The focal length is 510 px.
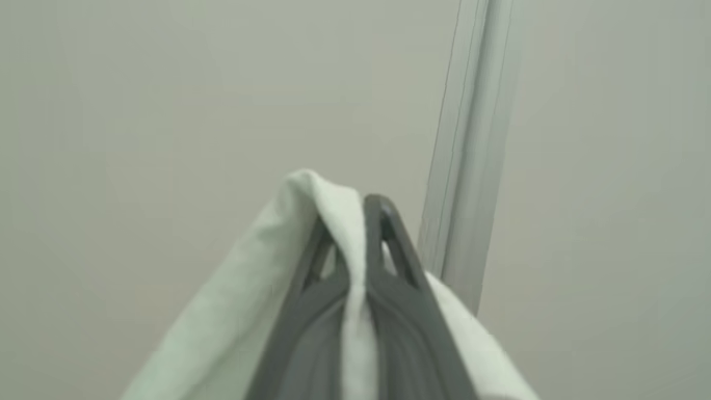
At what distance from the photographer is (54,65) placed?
0.397 m

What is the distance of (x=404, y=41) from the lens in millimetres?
476

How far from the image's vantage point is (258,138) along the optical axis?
1.456ft

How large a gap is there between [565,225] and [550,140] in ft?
0.302

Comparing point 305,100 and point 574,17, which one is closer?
point 305,100

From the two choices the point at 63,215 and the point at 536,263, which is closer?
the point at 63,215

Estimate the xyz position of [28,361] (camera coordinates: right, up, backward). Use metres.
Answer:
(-0.242, -0.119, -0.382)

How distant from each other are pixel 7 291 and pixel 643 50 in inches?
25.63

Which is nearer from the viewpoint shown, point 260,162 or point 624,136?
point 260,162

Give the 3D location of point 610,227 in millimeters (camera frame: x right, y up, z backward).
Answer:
(279, -30, -545)

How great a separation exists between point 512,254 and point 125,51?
1.314 ft

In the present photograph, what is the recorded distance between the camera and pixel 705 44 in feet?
1.872

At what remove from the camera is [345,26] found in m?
0.460

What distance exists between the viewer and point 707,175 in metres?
0.574

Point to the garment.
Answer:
[195, 381]

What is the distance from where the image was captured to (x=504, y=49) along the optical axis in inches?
19.35

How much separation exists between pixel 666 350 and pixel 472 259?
25.4cm

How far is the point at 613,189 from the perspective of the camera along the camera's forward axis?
21.76 inches
